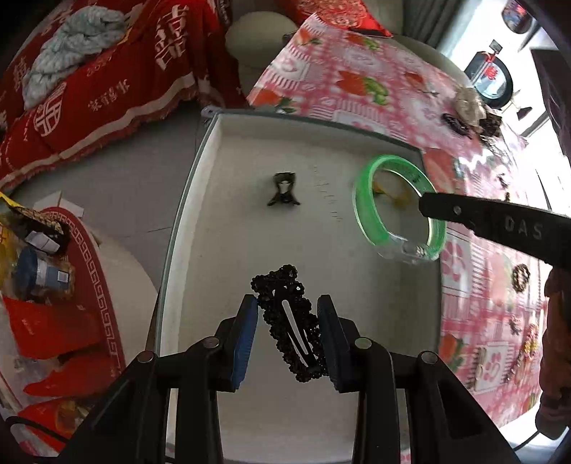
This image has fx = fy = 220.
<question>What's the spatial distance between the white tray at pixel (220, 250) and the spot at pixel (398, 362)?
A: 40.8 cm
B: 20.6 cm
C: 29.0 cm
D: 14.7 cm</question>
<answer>D</answer>
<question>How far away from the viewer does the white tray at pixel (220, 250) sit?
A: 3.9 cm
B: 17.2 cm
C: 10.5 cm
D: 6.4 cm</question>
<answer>B</answer>
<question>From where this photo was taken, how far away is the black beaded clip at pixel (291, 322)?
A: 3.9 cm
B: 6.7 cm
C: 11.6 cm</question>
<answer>C</answer>
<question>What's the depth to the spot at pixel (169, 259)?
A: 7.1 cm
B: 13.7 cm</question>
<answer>B</answer>
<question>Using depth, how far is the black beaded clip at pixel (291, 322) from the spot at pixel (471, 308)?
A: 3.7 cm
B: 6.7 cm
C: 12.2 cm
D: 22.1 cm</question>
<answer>D</answer>
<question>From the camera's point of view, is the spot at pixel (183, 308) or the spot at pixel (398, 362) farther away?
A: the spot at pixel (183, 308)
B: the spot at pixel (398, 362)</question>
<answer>A</answer>
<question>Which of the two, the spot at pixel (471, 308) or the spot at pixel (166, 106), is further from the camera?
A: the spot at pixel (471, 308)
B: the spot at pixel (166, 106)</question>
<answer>B</answer>
